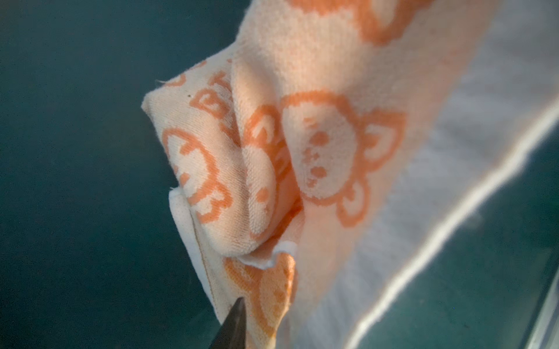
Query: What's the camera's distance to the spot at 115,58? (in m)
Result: Approximately 0.149 metres.
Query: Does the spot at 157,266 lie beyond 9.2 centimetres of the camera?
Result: Yep.
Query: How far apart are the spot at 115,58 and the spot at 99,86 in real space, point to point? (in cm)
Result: Approximately 2.4 centimetres.
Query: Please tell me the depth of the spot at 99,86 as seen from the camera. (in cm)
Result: Approximately 14.5 centimetres.
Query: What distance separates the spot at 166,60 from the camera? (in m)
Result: Approximately 0.156 metres.
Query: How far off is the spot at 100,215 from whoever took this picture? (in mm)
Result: Approximately 133 millimetres.
